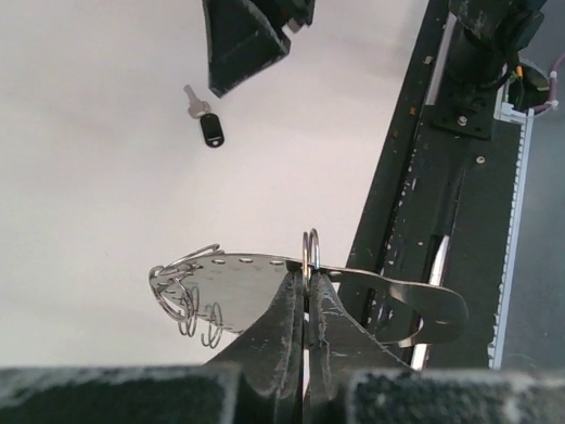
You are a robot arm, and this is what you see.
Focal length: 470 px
[INFO] closer: pixel (261, 228) or pixel (194, 265): Pixel (194, 265)
[INFO] shallower of pixel (131, 66) and pixel (216, 39): Pixel (216, 39)
[INFO] pixel (318, 129) depth value: 54.8 centimeters
[INFO] direct distance pixel (131, 66)–pixel (377, 330): 43.5 centimeters
[INFO] pixel (377, 330) z distance from camera: 43.3 centimeters
[INFO] 3D distance between pixel (194, 265) and pixel (318, 129): 41.0 centimeters
